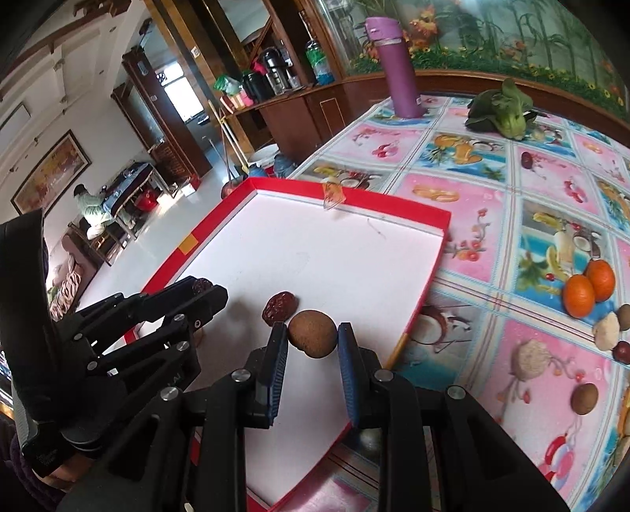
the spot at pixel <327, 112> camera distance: 4 ft
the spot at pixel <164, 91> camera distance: 7 ft
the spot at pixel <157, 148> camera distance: 11 ft
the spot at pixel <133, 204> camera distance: 10 ft
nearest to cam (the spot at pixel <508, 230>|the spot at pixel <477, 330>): the spot at pixel <477, 330>
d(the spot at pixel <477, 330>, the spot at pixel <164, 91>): 13 ft
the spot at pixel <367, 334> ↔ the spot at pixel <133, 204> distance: 14 ft
